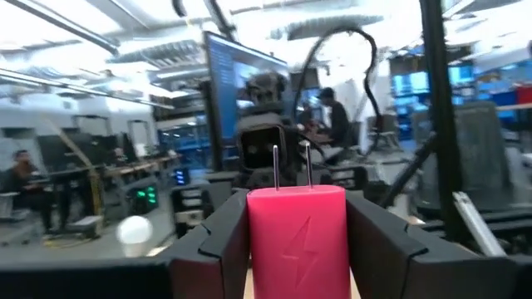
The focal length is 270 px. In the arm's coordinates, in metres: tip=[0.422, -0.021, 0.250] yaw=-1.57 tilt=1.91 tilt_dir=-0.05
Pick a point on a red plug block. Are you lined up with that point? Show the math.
Red plug block: pixel (297, 242)
Going straight down, the gripper lands at: (293, 199)
Gap right in the picture: about -0.002 m
Gap up in the picture: about -0.024 m
Picture right, in the arm's axes = (cos(yaw), sin(yaw)) = (cos(-1.57), sin(-1.57)) = (0.001, -1.000)
Picture up, in the arm's axes = (-sin(yaw), cos(yaw)) = (1.000, 0.001)
Move = gap right * picture right + gap up * picture up = -0.002 * (0.001, -1.000) + (-0.024) * (1.000, 0.001) = (-0.024, 0.002) m
Target = tip + move = (0.422, -0.021) + (-0.024, 0.002) = (0.398, -0.019) m
Distance to move = sqrt((-0.024)^2 + 0.002^2) = 0.024 m
Lined up (within 0.02 m)? 0.024 >= 0.02, so no
